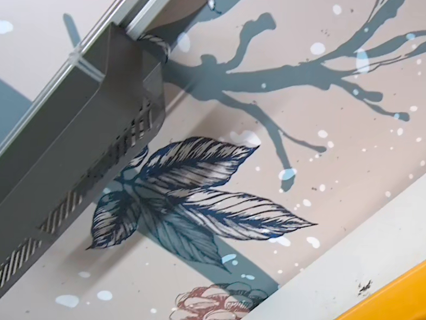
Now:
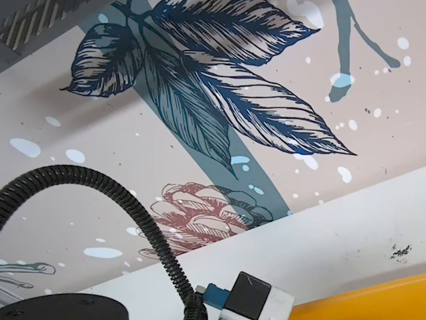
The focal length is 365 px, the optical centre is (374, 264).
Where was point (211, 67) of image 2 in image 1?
[189, 197]
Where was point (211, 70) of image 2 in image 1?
[189, 199]
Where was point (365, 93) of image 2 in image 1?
[307, 177]
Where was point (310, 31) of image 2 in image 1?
[252, 149]
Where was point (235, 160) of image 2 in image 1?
[225, 259]
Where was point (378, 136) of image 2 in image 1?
[329, 204]
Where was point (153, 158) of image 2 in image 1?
[162, 278]
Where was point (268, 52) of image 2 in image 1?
[227, 173]
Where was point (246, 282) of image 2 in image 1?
moved
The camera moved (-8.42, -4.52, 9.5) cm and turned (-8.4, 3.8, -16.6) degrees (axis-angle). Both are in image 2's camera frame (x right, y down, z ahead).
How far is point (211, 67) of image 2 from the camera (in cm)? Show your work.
Match in image 1: (189, 197)
Lens distortion: small, but non-square pixels can throw off triangulation
Depth by eye ≈ 45.7 cm
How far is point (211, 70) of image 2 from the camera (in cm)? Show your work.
Match in image 1: (189, 199)
Lens distortion: small, but non-square pixels can throw off triangulation
Depth by eye ≈ 45.9 cm
